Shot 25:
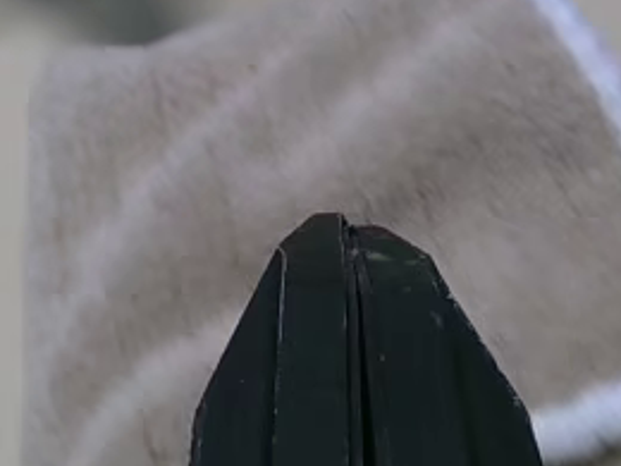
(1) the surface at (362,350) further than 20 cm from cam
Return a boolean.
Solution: False
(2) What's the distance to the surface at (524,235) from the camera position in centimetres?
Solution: 19.4
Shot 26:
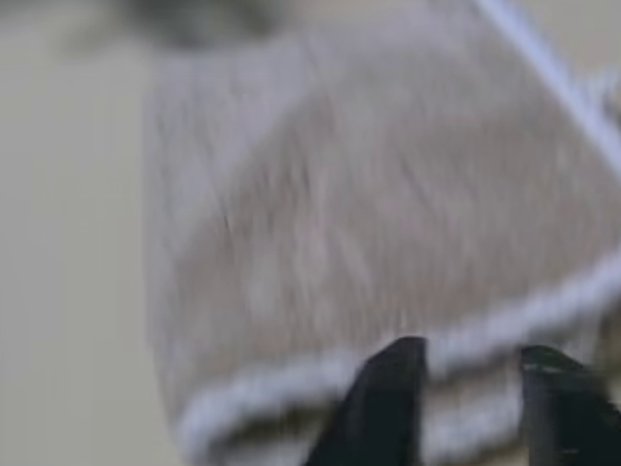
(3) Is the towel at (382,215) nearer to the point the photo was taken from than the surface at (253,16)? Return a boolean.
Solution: True
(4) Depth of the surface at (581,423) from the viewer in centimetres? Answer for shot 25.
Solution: 16.5
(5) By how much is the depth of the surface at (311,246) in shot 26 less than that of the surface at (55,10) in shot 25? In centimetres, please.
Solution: 12.6
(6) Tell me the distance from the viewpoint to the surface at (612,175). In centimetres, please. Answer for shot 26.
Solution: 20.2
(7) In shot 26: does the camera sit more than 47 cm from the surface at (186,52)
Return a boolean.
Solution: False
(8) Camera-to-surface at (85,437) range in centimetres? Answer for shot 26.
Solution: 19.3
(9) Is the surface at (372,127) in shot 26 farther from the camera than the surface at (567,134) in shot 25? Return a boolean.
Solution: True
